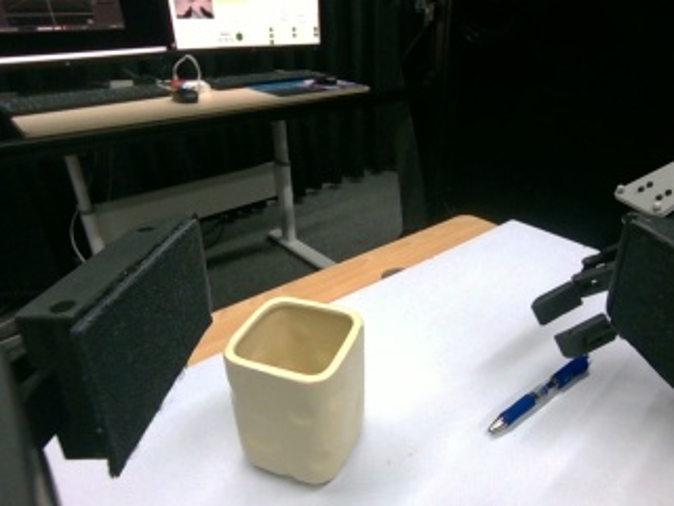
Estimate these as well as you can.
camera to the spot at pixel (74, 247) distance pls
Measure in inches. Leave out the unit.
67.6
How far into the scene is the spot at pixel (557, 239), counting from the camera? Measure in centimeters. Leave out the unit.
66.7
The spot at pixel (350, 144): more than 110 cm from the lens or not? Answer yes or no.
Yes.
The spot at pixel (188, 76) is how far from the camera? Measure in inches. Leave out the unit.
64.0
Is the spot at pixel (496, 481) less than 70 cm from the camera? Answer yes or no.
Yes.
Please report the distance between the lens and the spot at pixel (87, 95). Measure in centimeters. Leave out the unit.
136.5
